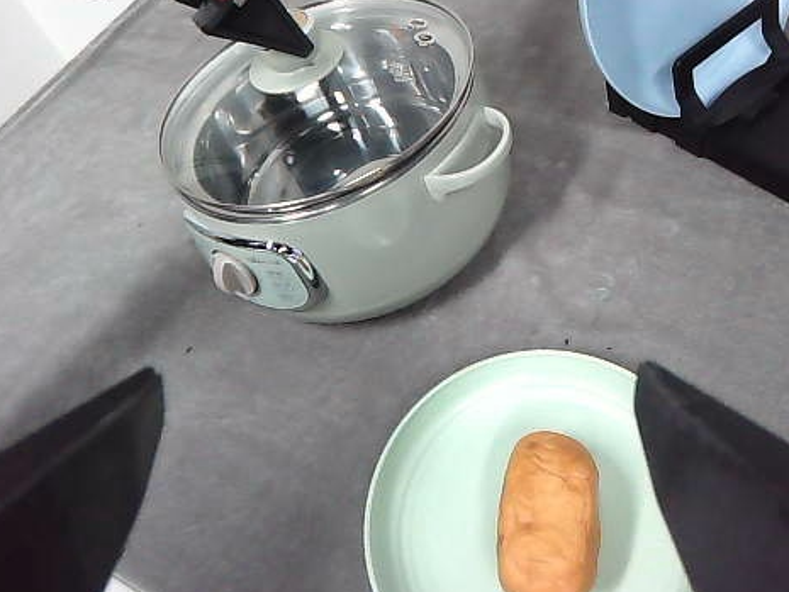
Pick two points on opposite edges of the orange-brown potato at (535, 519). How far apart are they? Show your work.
Actual size ≈ 5.1 cm
Endpoints: (499, 519), (598, 519)
Size in pixels = 598 - 499 = 99 px
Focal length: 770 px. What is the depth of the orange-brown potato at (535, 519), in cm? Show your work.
Distance = focal length · actual size / size in pixels = 770 · 5.1 / 99 = 39.7 cm
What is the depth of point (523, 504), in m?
0.410
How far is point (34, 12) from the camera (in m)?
1.619
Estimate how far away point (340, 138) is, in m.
0.649
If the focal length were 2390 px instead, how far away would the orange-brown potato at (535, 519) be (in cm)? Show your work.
Distance = focal length · actual size / size in pixels = 2390 · 5.1 / 99 = 123.1 cm
